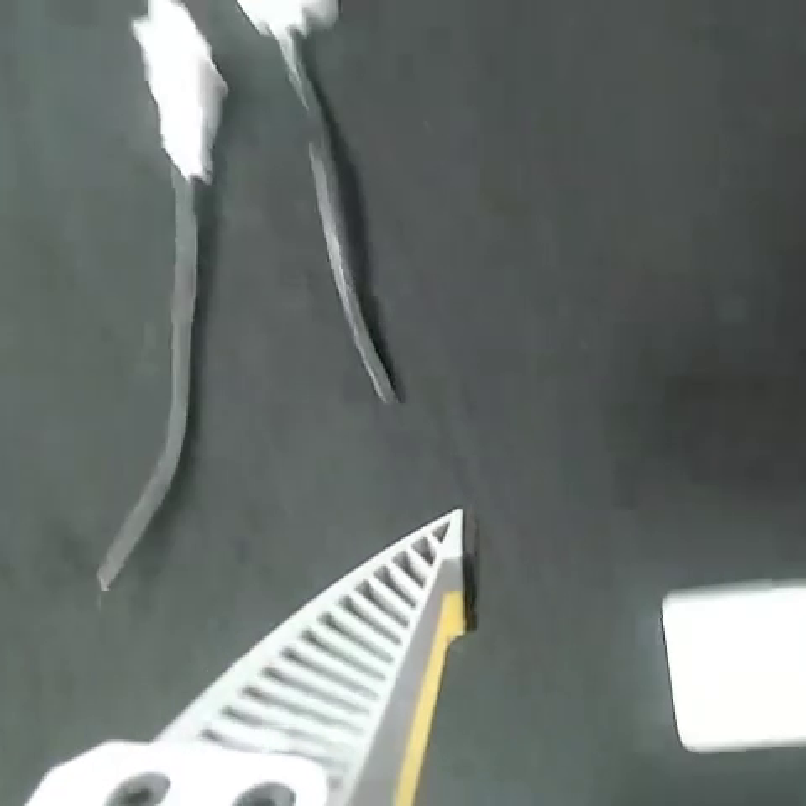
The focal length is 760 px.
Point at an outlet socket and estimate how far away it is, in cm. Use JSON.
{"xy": [781, 660], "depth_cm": 18.8}
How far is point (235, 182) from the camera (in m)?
0.218
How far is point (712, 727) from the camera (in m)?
0.189
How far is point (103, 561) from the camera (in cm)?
20.8
